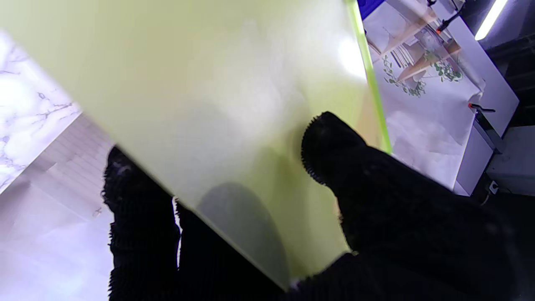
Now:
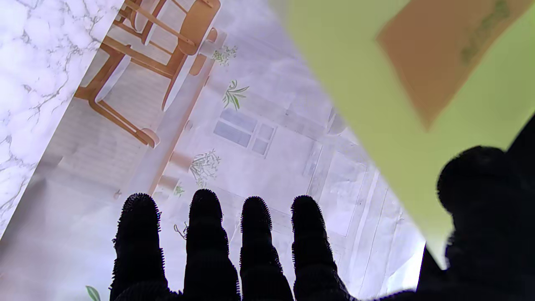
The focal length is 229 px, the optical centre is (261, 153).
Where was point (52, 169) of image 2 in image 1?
[40, 173]
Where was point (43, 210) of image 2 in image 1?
[17, 213]
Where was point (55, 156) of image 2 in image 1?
[48, 161]
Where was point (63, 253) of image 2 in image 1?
[20, 264]
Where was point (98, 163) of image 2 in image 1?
[89, 176]
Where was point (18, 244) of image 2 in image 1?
out of view
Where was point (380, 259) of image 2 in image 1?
out of view
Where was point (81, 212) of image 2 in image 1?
[54, 224]
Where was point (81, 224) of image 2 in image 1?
[49, 236]
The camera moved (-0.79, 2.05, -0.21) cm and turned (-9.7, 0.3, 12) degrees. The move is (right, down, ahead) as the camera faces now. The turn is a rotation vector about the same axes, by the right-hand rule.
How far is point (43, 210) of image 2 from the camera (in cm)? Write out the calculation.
Same point in image 1: (17, 213)
Lens distortion: too large to triangulate
Depth ≈ 39.6 cm
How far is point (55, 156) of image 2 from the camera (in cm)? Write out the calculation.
Same point in image 1: (48, 161)
Lens distortion: small
Corrected for the turn = (48, 161) rotated by (9.7, -0.3, -12) degrees = (50, 167)
Parallax in y = 167 - 156 = 11 px
Pixels from centre = 167 - 153 = 14 px
Depth = (focal length * move down - pixels from centre * move ahead) / parallax = (229 * 2.05 - 14 * (-0.21)) / 11 = (469.45 - (-2.94)) / 11 = 472.39 / 11 = 42.9 cm
